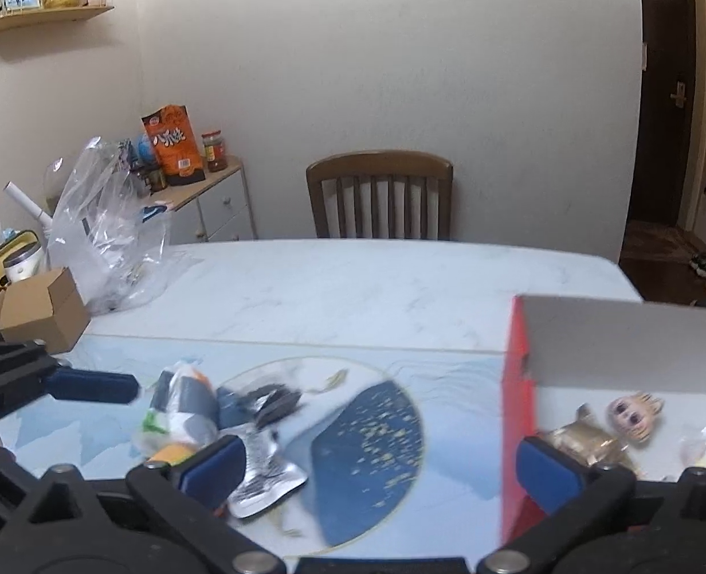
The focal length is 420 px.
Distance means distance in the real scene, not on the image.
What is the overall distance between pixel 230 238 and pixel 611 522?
138.3cm

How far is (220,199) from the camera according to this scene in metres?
1.275

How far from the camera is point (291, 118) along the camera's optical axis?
4.237 ft

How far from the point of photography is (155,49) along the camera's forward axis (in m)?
1.227

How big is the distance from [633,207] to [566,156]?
1.950 m

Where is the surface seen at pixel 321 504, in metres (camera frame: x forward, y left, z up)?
(0.313, 0.028, -0.175)

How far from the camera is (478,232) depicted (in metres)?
1.349

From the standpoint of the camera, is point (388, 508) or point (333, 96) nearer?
point (388, 508)

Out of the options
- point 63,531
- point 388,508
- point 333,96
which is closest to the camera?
point 63,531

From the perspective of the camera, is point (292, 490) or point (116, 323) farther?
point (116, 323)

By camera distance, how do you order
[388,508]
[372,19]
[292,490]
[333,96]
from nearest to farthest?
1. [388,508]
2. [292,490]
3. [372,19]
4. [333,96]

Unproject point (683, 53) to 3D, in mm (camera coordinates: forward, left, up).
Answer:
(1910, -2165, 1707)

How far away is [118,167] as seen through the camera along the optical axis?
2.440 ft

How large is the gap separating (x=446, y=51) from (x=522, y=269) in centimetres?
81.7

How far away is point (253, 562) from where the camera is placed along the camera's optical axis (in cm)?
5.2

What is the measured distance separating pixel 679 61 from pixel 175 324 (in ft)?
10.618

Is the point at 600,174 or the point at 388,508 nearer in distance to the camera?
the point at 388,508

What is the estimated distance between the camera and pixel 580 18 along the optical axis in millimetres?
931

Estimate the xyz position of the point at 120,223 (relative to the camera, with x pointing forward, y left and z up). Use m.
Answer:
(0.763, 0.467, 0.138)

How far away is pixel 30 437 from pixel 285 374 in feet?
1.149

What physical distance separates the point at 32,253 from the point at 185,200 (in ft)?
1.705

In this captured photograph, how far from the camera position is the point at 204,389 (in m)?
0.400

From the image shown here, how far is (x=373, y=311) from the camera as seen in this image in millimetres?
556
